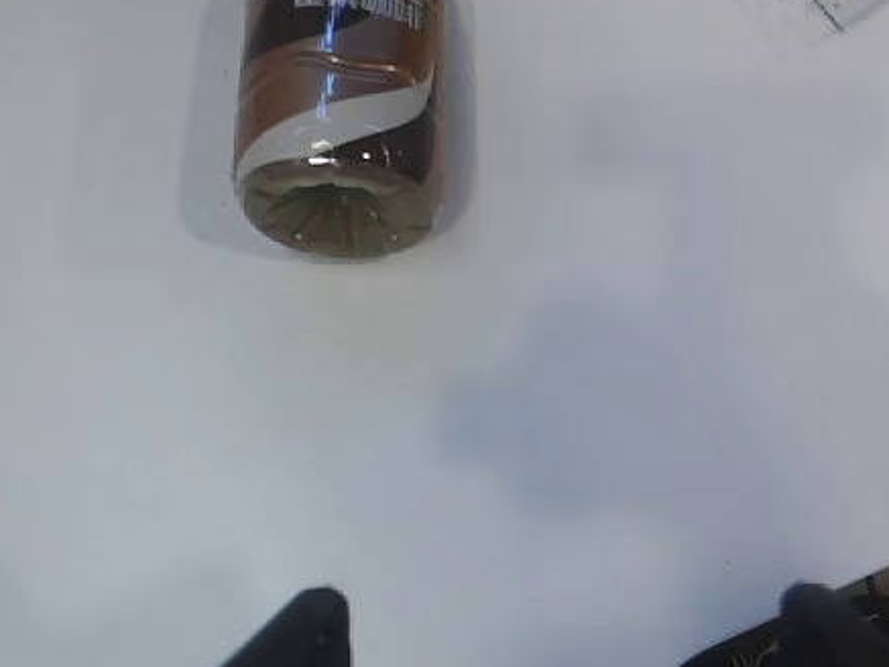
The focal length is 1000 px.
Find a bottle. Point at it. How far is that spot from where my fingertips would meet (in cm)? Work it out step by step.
Where the fingertips would meet: at (562, 657), depth ≈ 12.0 cm
Bottle: at (342, 72), depth ≈ 26.3 cm
Forward = object depth − fingertip depth = 26.3 − 12.0 = 14.3 cm
Right of the fingertips ≈ -5.5 cm
Down from the fingertips ≈ -11.6 cm
Total distance = √(forward² + right² + down²) = √(14.3² + (-5.5)² + (-11.6)²) = 19.2 cm
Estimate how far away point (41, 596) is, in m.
0.283
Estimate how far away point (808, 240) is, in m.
0.332
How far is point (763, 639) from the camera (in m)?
0.301
